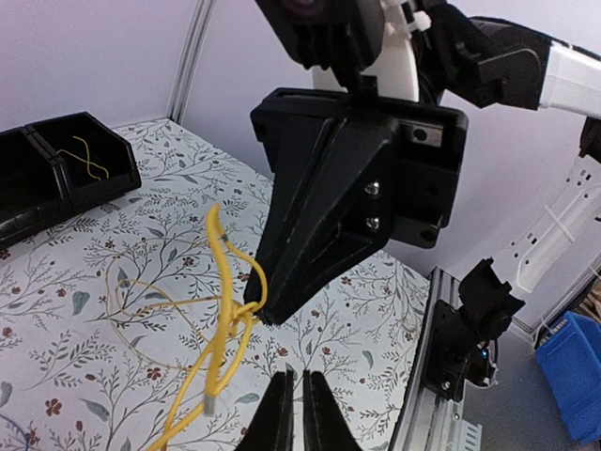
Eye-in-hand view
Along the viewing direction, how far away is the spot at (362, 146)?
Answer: about 4.5 inches
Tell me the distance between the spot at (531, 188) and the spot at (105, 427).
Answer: about 27.6 inches
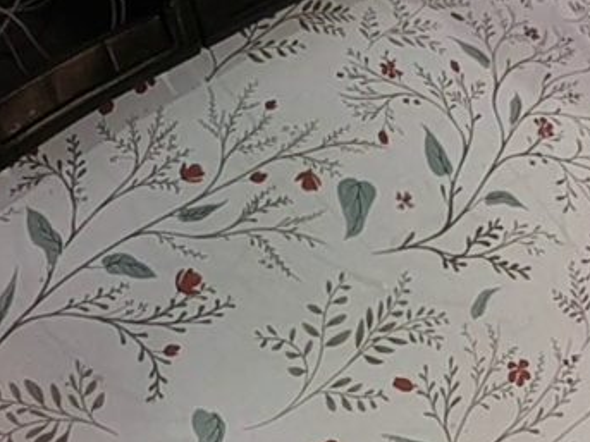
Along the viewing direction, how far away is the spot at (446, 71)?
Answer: about 13.5 inches
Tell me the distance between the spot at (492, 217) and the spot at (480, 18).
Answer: about 6.4 inches
